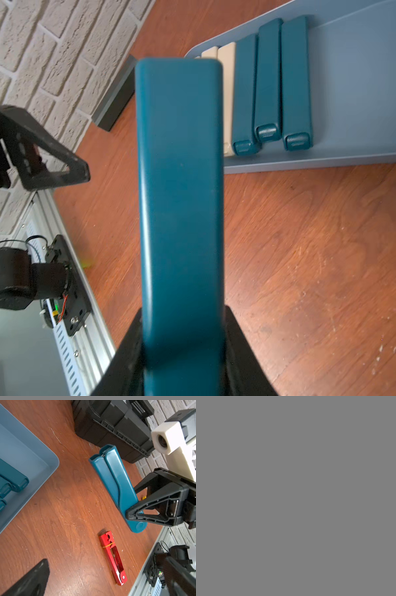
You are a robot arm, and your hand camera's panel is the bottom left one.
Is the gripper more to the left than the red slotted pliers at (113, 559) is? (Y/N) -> Y
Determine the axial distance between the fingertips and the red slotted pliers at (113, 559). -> 167mm
